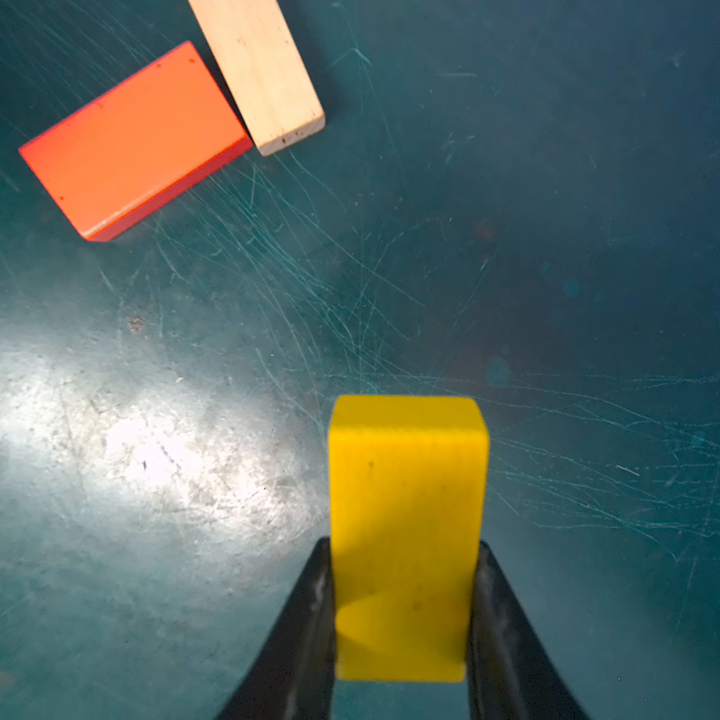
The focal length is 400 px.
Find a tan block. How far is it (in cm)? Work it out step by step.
Pixel: (257, 67)
Edge pixels: (225, 79), (296, 47)
Span in the image = sqrt((296 - 225)**2 + (79 - 47)**2) = 78 px
Physical span ~ 2.5 cm
Distance = focal length * physical span / span in the image = 400 * 2.5 / 78 = 12.8 cm
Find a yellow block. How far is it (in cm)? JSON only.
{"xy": [407, 475], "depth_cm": 7.2}
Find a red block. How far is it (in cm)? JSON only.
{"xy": [134, 139], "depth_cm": 12.6}
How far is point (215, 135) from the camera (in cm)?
13.0
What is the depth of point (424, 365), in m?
0.167
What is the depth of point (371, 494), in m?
0.073
